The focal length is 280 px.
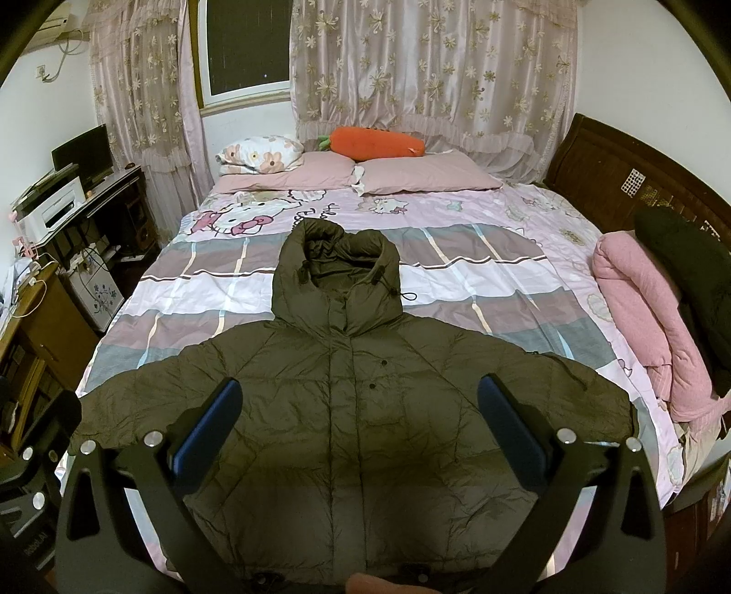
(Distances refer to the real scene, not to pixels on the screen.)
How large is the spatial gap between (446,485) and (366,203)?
98.6 centimetres

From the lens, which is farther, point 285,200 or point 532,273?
point 285,200

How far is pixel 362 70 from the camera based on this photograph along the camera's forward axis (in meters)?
1.07

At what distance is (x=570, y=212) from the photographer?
1.13m

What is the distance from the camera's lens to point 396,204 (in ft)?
3.45

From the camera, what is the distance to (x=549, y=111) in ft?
3.61

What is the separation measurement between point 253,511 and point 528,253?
981 millimetres

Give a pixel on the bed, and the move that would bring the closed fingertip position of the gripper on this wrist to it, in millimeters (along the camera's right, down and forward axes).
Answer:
[457,283], offset (247, -74, 573)

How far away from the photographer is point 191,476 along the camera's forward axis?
2.40 inches

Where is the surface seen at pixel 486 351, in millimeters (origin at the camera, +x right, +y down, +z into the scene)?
(249, 105, 513)

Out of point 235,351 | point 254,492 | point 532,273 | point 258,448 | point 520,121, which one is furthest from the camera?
point 520,121

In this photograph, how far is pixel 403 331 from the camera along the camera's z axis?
0.55 metres

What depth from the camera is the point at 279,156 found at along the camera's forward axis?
3.564ft

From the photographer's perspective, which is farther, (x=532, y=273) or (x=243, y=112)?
(x=243, y=112)

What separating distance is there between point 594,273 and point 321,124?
1420 millimetres

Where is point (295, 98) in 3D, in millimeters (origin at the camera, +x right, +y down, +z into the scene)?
(-342, -1026, 1154)

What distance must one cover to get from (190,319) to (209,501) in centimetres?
43.7

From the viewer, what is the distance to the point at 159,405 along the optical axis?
38.9 centimetres
